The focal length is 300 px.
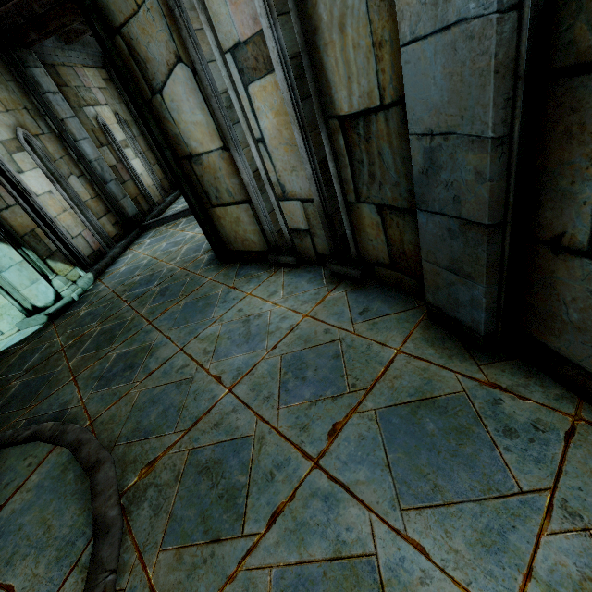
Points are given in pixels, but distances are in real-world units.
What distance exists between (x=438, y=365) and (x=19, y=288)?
5871 millimetres

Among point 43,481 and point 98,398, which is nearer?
point 43,481

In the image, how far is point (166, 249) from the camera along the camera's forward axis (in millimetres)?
5820

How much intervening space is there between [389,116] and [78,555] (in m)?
3.14

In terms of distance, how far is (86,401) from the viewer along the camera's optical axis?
2.83 meters

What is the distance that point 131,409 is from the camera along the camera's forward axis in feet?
8.34

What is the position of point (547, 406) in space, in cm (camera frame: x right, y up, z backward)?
(130, -57, -153)

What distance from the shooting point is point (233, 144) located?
2.95 metres

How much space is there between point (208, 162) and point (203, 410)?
2.61 metres

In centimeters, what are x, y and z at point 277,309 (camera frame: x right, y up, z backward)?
(-18, -14, -299)

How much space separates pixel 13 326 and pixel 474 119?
6.60 meters

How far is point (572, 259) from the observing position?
48.4 inches

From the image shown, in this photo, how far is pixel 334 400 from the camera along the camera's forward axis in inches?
77.5

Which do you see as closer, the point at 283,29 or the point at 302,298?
the point at 283,29

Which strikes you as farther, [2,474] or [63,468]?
[2,474]

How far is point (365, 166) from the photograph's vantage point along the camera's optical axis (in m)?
2.12

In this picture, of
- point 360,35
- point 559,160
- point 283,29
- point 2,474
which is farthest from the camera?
point 2,474

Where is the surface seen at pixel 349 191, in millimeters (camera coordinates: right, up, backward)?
(433, 848, -2412)

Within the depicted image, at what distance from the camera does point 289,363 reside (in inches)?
92.7

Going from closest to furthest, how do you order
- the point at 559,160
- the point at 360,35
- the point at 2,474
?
the point at 559,160 < the point at 360,35 < the point at 2,474

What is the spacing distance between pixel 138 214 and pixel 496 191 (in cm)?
831

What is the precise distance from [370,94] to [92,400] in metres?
3.40

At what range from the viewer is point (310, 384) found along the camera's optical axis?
7.00 feet
